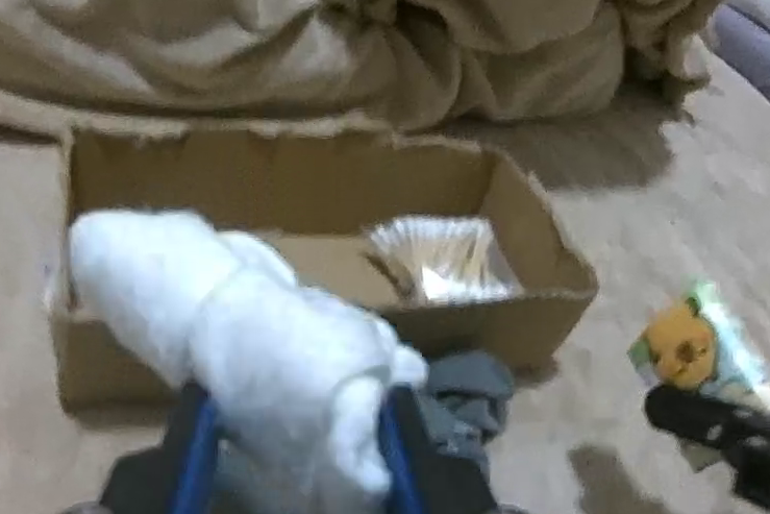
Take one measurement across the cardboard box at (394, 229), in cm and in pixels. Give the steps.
Actual size ≈ 24.0 cm
Edge pixels: (135, 136), (590, 300)
Size in pixels = √((590 − 135)² + (300 − 136)²) = 484 px
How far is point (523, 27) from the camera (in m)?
0.457
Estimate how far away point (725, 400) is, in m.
0.194
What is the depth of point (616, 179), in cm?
53.1
